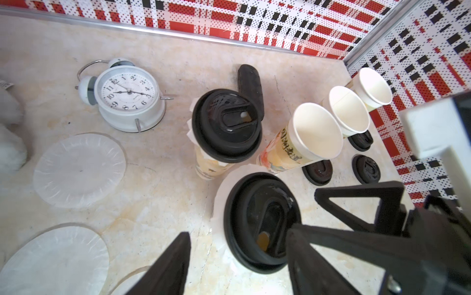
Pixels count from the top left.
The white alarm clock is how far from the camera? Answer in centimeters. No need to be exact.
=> Roughly 31 cm.
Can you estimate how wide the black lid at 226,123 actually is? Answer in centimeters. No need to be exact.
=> Maybe 8 cm.
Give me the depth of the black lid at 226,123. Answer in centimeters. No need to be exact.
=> Roughly 19 cm from the viewpoint.
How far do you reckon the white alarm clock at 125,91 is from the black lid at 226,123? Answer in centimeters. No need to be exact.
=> The distance is about 24 cm.
